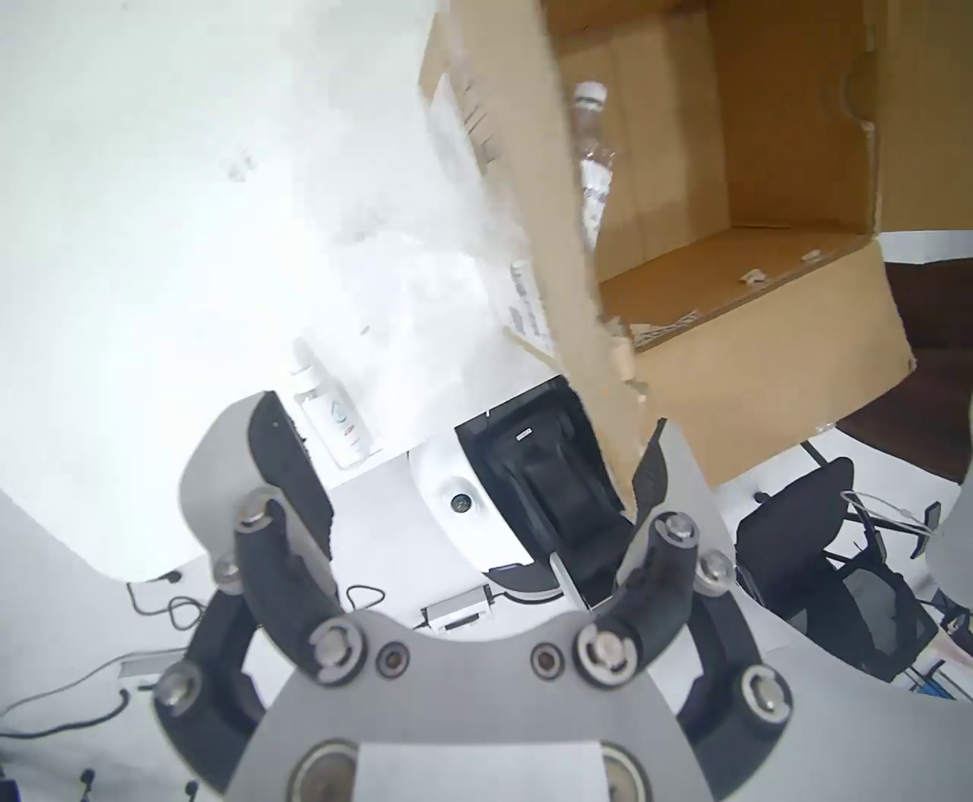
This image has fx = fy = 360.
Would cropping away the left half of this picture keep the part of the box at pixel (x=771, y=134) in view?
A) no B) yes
B
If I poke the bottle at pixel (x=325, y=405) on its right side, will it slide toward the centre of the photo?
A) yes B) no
B
